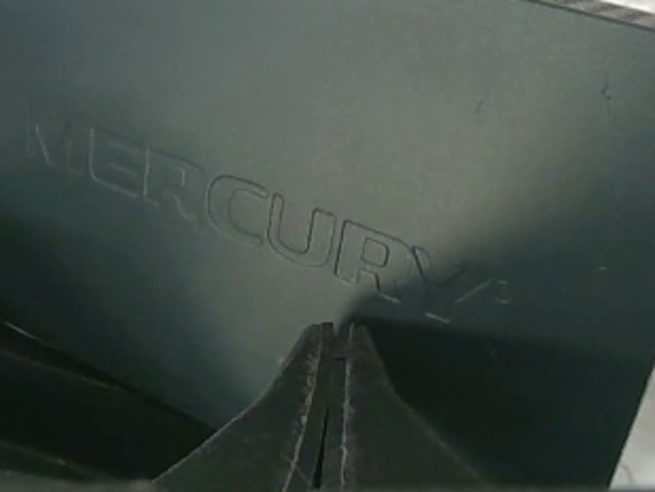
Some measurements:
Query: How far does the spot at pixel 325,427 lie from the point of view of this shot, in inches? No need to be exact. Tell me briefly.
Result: About 4 in.
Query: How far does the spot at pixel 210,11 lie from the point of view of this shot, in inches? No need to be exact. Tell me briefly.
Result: About 6 in.
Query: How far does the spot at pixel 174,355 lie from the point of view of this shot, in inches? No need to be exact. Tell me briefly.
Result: About 7 in.
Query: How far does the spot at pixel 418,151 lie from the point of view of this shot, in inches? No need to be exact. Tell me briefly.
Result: About 5 in.
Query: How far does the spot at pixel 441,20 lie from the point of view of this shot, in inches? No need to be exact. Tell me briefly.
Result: About 5 in.
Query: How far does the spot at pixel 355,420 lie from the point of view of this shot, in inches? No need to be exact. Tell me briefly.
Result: About 4 in.
